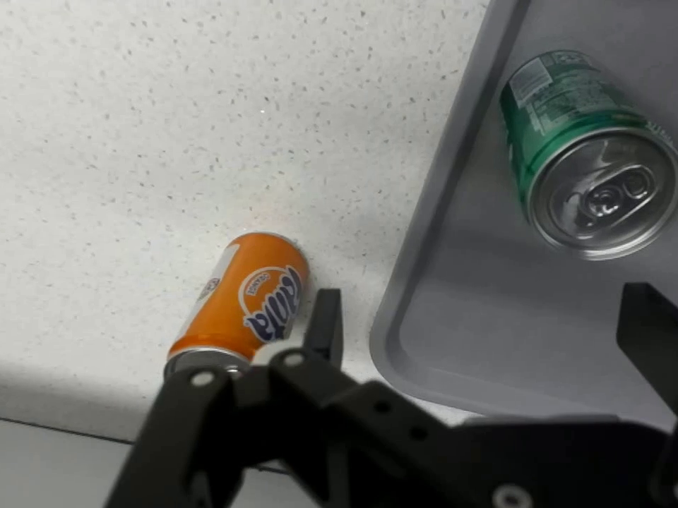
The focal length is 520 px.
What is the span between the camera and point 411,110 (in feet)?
0.911

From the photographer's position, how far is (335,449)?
96 mm

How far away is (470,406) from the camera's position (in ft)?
1.274

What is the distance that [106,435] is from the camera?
1.618 ft

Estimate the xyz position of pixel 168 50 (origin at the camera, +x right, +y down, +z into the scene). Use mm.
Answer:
(-89, -107, 279)

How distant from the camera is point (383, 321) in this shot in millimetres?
347

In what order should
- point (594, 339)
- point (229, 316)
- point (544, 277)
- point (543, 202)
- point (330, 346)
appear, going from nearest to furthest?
point (330, 346)
point (543, 202)
point (229, 316)
point (544, 277)
point (594, 339)

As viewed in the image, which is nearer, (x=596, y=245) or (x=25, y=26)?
(x=596, y=245)

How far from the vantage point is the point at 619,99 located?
0.182 metres

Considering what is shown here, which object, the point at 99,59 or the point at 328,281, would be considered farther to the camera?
the point at 328,281

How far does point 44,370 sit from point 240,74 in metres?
0.319

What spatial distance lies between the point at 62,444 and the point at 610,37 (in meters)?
0.529

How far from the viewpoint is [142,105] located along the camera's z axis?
299 mm

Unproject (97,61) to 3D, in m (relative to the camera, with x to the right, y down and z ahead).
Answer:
(-0.128, -0.103, 0.288)

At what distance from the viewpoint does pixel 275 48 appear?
0.270 m

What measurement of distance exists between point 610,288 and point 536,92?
17.0 centimetres

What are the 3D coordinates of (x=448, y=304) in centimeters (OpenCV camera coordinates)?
(7.5, 3.5, 34.8)

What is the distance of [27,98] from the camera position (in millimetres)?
306

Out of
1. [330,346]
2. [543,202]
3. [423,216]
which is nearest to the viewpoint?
[330,346]

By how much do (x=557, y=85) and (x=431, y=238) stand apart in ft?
0.417

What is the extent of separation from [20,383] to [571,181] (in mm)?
474

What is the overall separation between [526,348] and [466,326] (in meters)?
0.048

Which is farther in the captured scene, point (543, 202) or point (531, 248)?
point (531, 248)
